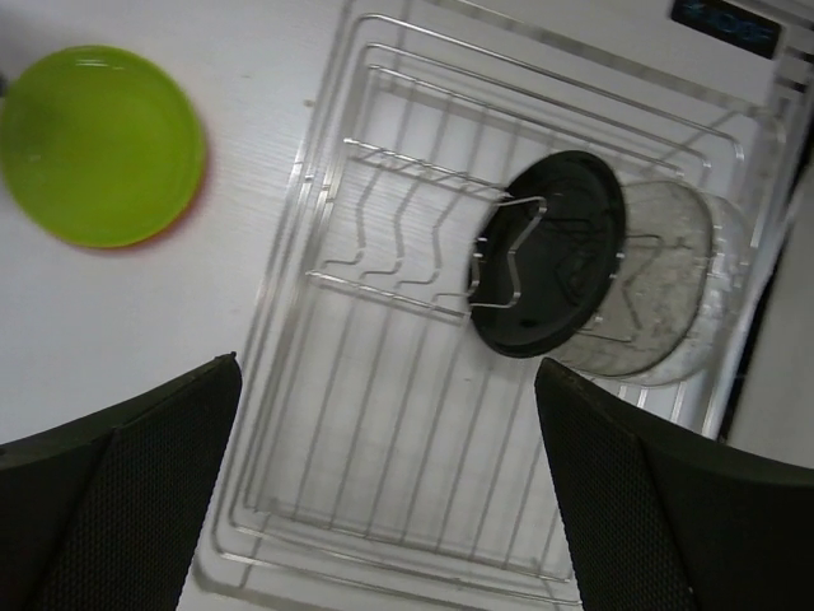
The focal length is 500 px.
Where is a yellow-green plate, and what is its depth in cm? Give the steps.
Position in the image: (103, 143)
Endpoints: (103, 46), (103, 246)
Size in the image = 246 - 46 = 200 px
Actual size ≈ 15.2 cm
Distance = focal length · actual size / size in the image = 500 · 15.2 / 200 = 38.0 cm
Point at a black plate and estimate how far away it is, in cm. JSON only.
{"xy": [569, 257], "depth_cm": 32.6}
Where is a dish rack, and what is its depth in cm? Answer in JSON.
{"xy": [388, 470], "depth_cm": 42.5}
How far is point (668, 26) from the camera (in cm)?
43.7
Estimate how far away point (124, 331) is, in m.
0.40
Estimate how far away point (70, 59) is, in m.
0.37
